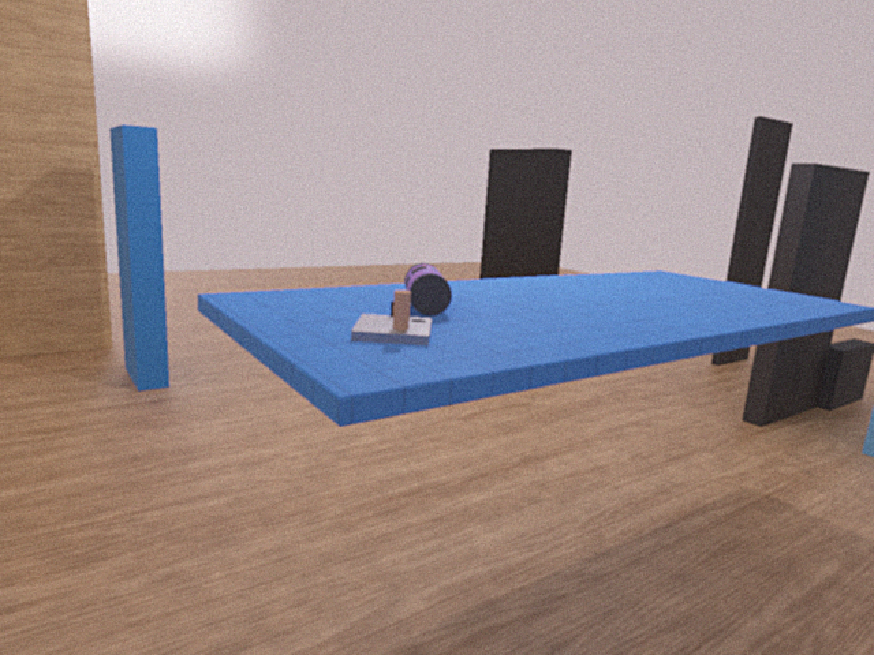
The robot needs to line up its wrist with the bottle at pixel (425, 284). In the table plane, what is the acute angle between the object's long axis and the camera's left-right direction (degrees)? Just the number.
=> 83
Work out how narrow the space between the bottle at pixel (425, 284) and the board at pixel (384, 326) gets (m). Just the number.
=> 0.07
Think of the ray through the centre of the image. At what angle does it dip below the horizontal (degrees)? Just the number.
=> 14
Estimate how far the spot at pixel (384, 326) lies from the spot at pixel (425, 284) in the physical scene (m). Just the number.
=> 0.15
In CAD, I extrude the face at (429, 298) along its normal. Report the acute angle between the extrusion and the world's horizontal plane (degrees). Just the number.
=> 0
